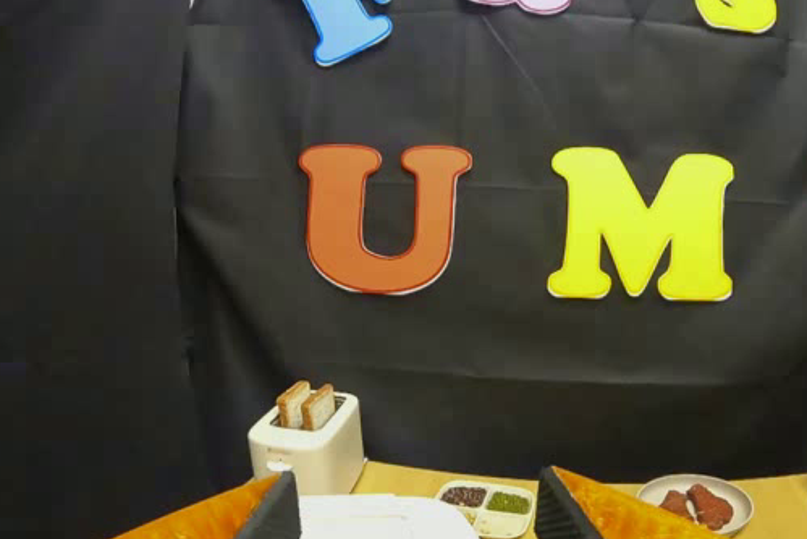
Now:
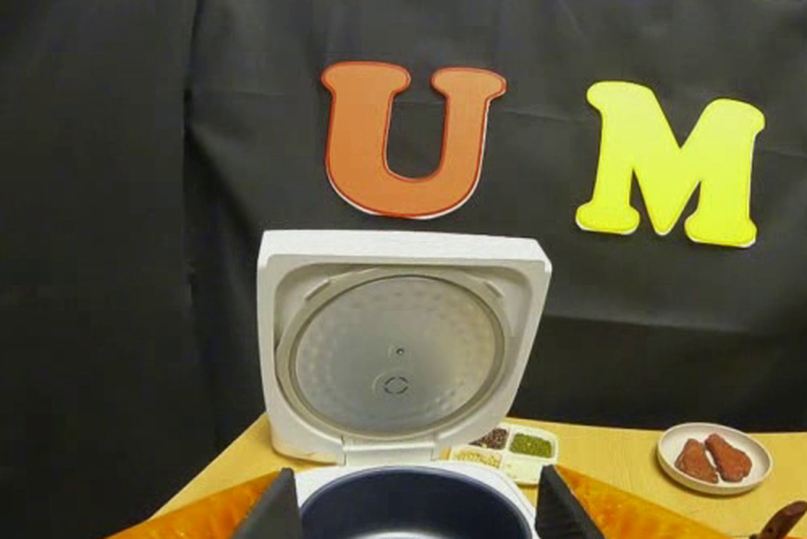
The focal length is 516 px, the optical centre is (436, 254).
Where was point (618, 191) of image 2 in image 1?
[588, 257]
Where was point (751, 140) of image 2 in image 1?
[721, 192]
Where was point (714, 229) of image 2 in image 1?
[687, 285]
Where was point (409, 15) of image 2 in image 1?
[378, 93]
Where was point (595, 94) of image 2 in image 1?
[561, 162]
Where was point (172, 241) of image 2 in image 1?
[168, 316]
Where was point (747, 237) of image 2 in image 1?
[723, 290]
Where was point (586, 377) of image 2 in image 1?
[564, 439]
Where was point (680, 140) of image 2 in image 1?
[647, 200]
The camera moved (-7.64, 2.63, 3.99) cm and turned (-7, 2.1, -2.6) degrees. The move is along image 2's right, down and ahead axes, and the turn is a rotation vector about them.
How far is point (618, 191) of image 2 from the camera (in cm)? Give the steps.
In image 1: (588, 257)
Lens distortion: too large to triangulate
Estimated depth: about 84.7 cm
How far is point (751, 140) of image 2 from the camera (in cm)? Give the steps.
In image 1: (721, 192)
Lens distortion: too large to triangulate
Estimated depth: about 79.4 cm
